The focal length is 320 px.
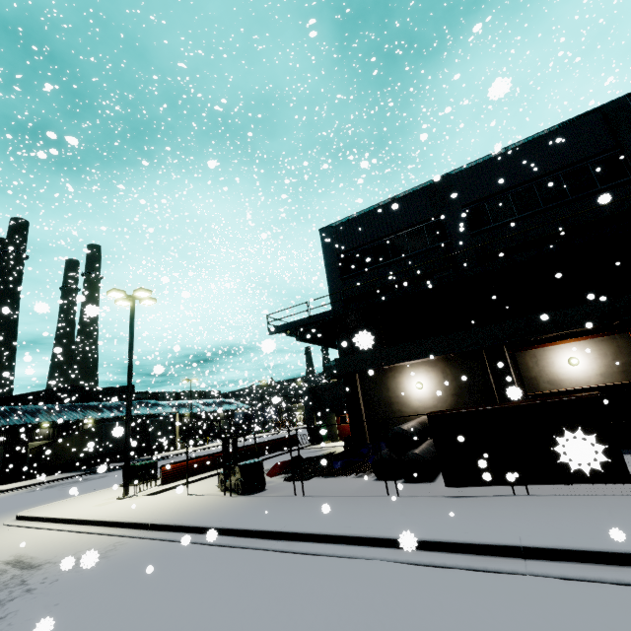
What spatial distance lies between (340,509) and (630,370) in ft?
45.3

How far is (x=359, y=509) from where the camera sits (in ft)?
27.2

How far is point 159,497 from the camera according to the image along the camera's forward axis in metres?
13.5

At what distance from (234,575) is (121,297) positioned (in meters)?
15.7

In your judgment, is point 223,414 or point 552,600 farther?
point 223,414

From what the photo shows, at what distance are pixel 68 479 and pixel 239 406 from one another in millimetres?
42053

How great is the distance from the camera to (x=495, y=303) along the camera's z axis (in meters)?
16.3

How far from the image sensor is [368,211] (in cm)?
2109

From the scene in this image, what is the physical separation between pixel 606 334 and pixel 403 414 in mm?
9856

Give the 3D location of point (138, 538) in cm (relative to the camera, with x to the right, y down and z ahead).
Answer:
(-520, 656, 927)

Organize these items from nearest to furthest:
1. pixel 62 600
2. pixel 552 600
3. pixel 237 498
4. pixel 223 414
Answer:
pixel 552 600 < pixel 62 600 < pixel 237 498 < pixel 223 414

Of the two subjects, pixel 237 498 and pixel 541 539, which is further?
pixel 237 498

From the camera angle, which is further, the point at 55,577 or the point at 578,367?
the point at 578,367

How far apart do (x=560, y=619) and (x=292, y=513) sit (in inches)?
249

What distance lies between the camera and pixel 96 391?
45188 millimetres

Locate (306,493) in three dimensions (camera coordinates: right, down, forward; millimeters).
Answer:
(-336, 6390, 11328)

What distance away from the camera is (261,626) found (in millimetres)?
4547

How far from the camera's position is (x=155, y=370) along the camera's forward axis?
3037 millimetres

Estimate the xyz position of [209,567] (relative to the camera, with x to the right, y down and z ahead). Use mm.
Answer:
(-2261, 5374, 6730)

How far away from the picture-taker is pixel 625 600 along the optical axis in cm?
406

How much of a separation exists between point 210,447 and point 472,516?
42514 mm

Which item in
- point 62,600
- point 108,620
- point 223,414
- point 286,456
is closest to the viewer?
point 108,620

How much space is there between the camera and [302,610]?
4.79 metres
